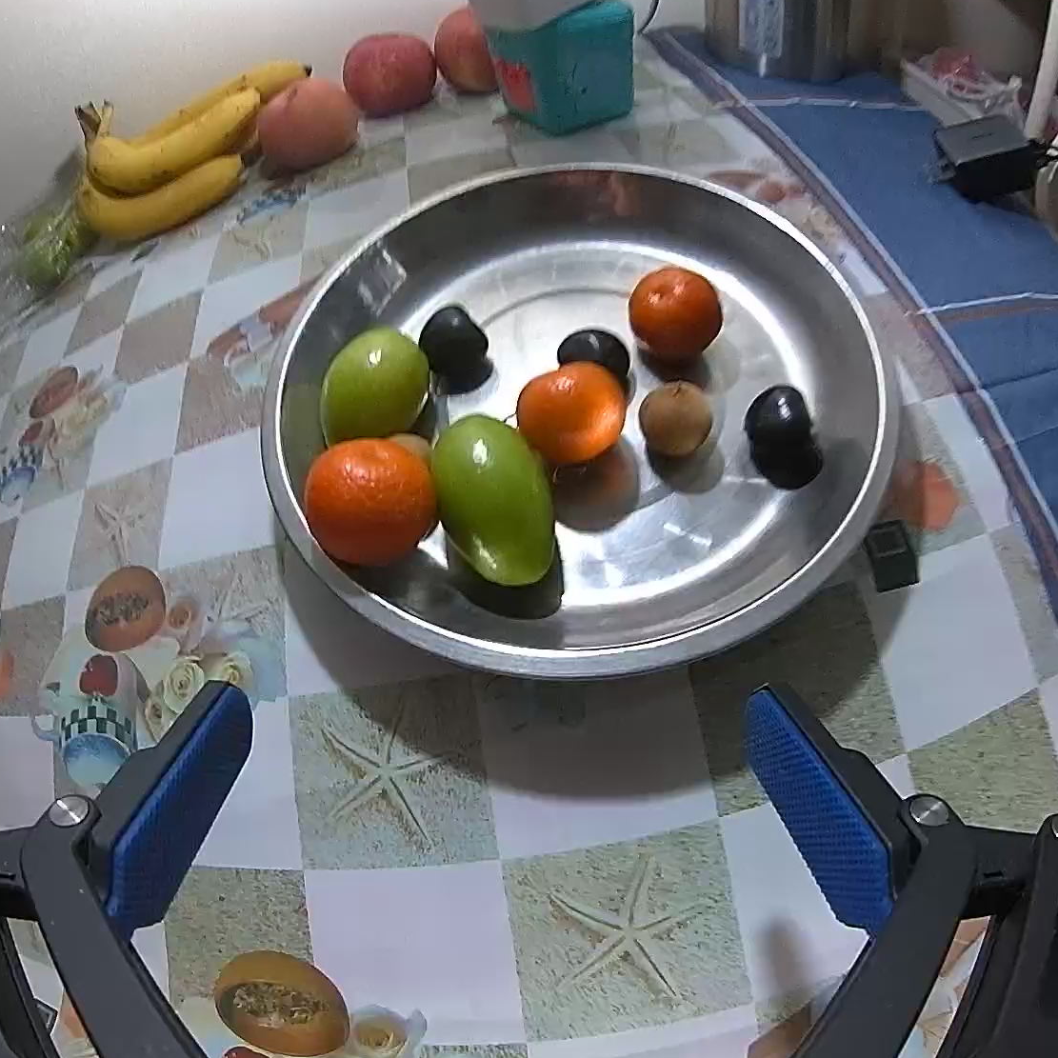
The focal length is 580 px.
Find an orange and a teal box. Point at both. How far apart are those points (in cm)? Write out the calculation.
Orange: at (371, 503), depth ≈ 16.0 cm
Teal box: at (568, 72), depth ≈ 27.0 cm
Difference across the image ≈ 27.2 cm
Depth difference = 27.0 - 16.0 = 11.0 cm
Total distance = √(difference across the image² + depth difference²) = √(27.2² + 11.0²) = 29.3 cm
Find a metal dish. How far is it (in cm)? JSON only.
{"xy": [684, 558], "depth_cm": 18.4}
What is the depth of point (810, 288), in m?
0.197
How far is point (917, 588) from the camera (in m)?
0.161
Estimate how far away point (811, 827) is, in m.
0.075
